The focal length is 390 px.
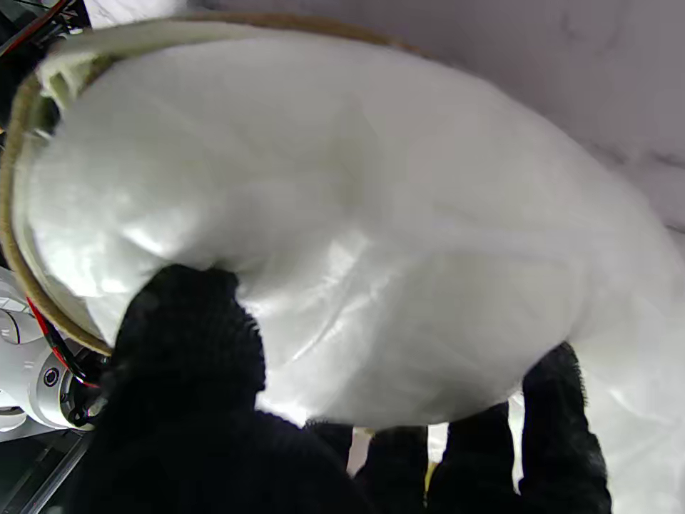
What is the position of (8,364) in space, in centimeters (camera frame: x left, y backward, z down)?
(27.7, -34.5, 9.0)

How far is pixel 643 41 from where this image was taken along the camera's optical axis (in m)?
0.095

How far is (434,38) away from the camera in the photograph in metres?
0.131

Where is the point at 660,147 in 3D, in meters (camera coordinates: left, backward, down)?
(-0.098, -0.113, -0.034)

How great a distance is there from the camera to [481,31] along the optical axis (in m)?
0.120

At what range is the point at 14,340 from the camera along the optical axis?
35.3 centimetres

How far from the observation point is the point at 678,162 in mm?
113

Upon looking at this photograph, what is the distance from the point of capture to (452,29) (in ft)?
0.409

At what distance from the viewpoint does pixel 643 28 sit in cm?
9.3

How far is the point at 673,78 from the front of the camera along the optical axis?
0.317ft

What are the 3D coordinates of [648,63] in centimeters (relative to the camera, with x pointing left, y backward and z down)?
(-8.1, -9.8, -5.2)

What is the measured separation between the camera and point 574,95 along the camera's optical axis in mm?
117
